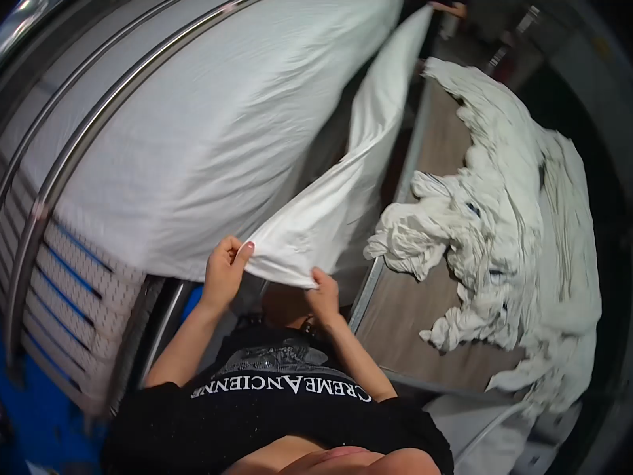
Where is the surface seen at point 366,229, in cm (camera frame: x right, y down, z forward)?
(32.4, -5.5, 155.9)

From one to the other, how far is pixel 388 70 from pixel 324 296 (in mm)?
1008

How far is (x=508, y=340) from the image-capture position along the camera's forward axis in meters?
0.88

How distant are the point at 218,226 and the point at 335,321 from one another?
0.39 m

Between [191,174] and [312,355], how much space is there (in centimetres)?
43.5

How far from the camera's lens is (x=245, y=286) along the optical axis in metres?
1.35

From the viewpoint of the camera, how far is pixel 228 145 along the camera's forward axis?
1.703ft

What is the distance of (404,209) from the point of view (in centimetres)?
91.0

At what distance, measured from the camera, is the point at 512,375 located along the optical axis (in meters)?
0.85

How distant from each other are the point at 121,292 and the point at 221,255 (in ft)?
0.89

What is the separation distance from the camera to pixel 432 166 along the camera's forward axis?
1060mm

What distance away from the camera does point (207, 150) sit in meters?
0.47

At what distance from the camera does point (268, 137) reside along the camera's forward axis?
67.7 centimetres

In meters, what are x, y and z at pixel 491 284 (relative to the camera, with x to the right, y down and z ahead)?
(0.735, 0.188, 0.815)

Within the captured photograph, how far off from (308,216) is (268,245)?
0.12m

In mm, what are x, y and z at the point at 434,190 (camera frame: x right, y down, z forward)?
(513, -203, 957)

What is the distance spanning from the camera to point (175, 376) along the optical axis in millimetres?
285

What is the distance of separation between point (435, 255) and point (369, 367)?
617mm
